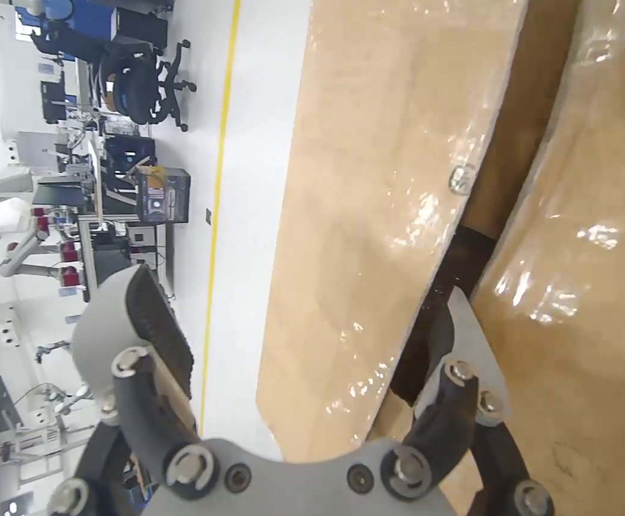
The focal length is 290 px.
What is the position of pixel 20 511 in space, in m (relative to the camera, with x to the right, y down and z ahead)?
(-5.224, 4.507, 4.120)

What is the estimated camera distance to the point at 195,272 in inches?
107.80

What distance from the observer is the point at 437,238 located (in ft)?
0.354

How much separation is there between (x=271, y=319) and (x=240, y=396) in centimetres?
234.4

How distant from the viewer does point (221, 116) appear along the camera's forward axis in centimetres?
199.8

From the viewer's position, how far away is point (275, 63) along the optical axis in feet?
4.893

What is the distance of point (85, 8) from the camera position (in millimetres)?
2603

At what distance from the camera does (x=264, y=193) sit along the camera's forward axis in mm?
1686

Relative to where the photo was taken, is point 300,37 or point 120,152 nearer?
point 300,37

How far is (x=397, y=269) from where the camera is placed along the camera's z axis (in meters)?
0.124

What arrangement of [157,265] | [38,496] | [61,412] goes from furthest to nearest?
1. [38,496]
2. [61,412]
3. [157,265]

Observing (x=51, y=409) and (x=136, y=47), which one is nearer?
(x=136, y=47)

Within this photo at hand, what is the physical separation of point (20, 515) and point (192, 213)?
6.674 m

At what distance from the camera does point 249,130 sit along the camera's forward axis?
5.697 ft

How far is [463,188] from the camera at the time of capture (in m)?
0.099

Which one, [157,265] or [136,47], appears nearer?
[136,47]

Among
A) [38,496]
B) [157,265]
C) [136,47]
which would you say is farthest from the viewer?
[38,496]

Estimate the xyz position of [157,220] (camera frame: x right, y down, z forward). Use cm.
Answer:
(-145.0, -34.9, 264.6)

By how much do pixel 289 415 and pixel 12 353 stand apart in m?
6.851

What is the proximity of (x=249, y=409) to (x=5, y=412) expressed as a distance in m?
5.497

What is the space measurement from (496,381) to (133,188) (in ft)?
10.852

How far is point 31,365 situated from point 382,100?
6.955m

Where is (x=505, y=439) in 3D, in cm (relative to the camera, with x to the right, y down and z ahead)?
(5.3, 5.0, 7.5)
